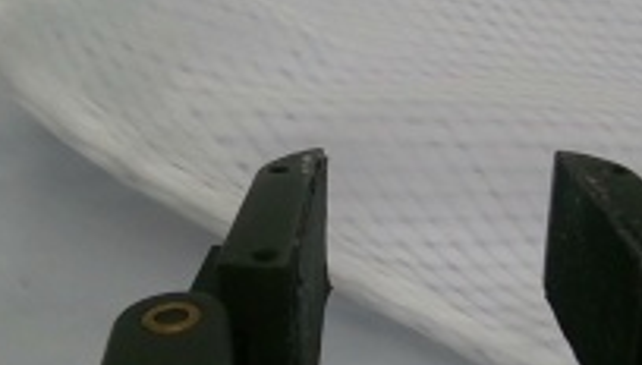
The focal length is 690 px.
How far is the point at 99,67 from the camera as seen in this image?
0.161 meters

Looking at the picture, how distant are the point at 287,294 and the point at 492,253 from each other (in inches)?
4.18

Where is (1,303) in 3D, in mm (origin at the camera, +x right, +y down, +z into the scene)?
(-64, 24, 141)

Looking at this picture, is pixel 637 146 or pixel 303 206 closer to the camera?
pixel 303 206

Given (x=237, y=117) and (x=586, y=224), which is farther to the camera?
(x=237, y=117)

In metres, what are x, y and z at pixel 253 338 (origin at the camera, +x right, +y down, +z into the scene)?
(-0.007, 0.017, 0.075)

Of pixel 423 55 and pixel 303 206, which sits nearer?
pixel 303 206

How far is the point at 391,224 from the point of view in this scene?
16.8 cm

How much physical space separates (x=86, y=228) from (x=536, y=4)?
15.2 cm

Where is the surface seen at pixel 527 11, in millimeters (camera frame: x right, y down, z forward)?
(66, -54, 214)

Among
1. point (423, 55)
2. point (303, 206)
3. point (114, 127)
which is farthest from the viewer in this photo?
point (423, 55)

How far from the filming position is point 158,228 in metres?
0.153

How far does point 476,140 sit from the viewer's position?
17.8 cm

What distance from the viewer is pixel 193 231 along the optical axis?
15.4 centimetres

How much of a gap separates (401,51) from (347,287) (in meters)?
0.071

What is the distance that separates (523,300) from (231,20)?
0.101 metres

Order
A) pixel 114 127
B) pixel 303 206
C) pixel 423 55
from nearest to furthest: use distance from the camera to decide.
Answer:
pixel 303 206, pixel 114 127, pixel 423 55

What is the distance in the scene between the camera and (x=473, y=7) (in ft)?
0.683

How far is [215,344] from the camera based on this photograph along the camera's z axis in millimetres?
67

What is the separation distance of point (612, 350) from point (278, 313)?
0.130ft

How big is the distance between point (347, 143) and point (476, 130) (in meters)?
0.036

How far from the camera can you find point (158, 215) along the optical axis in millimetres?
154

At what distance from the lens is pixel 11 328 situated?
5.50 inches
